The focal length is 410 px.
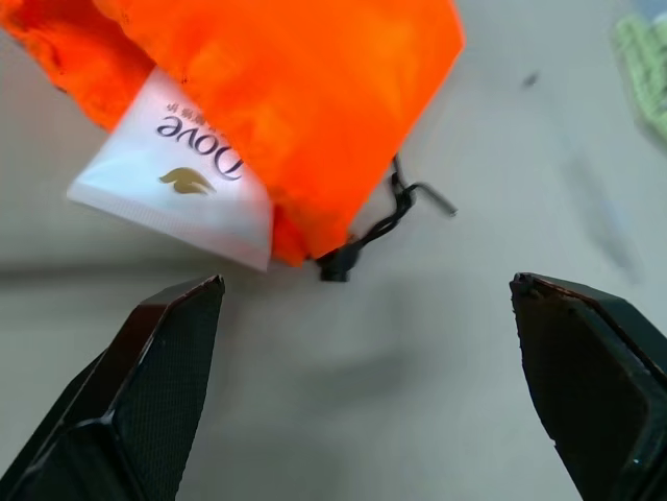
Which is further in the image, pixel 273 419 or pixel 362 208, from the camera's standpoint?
pixel 362 208

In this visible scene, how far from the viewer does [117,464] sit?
58 millimetres

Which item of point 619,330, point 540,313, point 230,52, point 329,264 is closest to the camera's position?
point 619,330

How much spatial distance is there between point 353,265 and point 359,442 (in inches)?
2.40

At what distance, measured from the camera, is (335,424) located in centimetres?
12.6

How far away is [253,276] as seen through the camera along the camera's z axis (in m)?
0.132

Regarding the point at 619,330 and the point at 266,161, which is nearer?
the point at 619,330

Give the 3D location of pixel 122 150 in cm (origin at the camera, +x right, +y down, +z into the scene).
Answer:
(-6.0, -3.0, 11.8)

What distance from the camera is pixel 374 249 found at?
0.164m

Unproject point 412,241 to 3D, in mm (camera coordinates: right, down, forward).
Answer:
(35, -5, 173)

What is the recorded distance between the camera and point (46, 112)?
0.382ft

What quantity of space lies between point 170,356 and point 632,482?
0.246 ft

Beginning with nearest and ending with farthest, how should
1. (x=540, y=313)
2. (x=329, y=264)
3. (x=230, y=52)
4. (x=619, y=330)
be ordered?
(x=619, y=330), (x=540, y=313), (x=230, y=52), (x=329, y=264)

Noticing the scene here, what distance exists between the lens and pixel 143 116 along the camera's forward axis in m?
0.124

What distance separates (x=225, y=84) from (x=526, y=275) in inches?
3.74

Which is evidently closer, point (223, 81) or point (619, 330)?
point (619, 330)

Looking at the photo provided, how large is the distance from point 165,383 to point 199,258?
0.197 feet

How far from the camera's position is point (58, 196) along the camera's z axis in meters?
0.111

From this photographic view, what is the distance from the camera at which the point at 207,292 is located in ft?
0.302

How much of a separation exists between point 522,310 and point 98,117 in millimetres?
132

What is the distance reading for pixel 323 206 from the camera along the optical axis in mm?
129

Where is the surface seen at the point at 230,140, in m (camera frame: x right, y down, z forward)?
(-0.030, -0.034, 0.122)

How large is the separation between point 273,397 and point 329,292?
0.043 metres
